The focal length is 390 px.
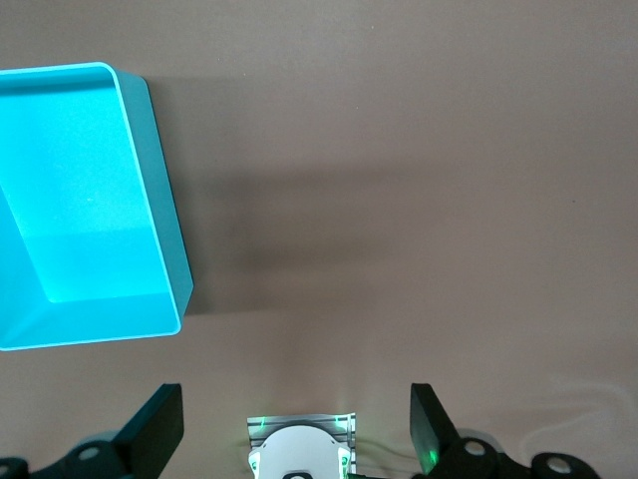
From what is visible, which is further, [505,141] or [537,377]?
[537,377]

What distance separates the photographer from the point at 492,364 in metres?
0.670

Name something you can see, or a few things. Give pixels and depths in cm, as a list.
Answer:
- bin (150, 201): 42.1 cm

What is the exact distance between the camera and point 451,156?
0.525m

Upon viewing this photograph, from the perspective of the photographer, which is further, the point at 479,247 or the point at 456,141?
the point at 479,247

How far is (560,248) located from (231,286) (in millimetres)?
507

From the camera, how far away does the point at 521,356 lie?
2.189 feet

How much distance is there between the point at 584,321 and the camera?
0.644 m

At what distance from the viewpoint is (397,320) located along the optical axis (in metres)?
0.626

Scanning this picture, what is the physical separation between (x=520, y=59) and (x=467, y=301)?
35.3 cm

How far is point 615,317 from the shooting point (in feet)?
2.112

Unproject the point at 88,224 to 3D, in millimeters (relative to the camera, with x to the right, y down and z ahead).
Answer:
(-328, -28, 538)

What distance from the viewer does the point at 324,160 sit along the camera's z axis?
0.519 meters

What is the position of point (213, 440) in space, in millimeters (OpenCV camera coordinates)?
(-201, 364, 711)

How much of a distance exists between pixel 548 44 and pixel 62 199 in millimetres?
665

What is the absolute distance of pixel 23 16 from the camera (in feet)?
1.445

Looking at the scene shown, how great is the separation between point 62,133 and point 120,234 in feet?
0.481

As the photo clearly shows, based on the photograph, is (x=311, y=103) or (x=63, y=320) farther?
(x=63, y=320)
